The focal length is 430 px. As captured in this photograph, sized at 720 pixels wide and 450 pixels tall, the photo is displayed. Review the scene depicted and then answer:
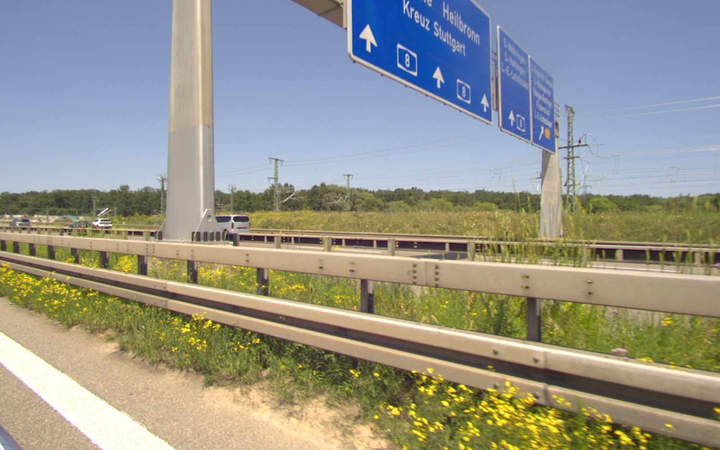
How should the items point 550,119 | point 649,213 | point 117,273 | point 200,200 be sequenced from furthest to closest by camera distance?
point 649,213, point 550,119, point 117,273, point 200,200

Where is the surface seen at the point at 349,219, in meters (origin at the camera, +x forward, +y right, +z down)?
(41.59, -1.06, -0.50)

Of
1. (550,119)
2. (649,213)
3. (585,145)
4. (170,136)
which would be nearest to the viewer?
(170,136)

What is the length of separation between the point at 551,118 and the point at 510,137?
7.13 m

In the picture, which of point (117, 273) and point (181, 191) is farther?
point (117, 273)

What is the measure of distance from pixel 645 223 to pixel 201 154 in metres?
29.3

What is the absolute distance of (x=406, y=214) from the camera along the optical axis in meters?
40.4

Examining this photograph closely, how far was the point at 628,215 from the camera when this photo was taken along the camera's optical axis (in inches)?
1182

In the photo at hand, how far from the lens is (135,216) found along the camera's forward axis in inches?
2722

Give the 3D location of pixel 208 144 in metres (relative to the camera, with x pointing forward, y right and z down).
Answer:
(7.52, -2.70, -1.40)

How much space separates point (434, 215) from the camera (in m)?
37.4

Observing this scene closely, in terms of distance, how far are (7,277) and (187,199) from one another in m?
3.93

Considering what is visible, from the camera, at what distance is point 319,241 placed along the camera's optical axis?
312 inches

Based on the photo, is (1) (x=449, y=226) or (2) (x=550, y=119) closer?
(2) (x=550, y=119)

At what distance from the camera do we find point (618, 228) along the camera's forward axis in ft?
94.4

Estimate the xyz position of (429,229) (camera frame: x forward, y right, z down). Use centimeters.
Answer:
(3536, 554, 39)

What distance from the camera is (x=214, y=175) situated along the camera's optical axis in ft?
25.0

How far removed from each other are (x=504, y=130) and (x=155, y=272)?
1465cm

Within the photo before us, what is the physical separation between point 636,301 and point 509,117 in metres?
18.2

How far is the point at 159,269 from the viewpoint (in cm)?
1033

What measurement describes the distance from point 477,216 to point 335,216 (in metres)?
14.4

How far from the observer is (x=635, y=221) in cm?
2876

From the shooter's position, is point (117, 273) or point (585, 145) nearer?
point (117, 273)
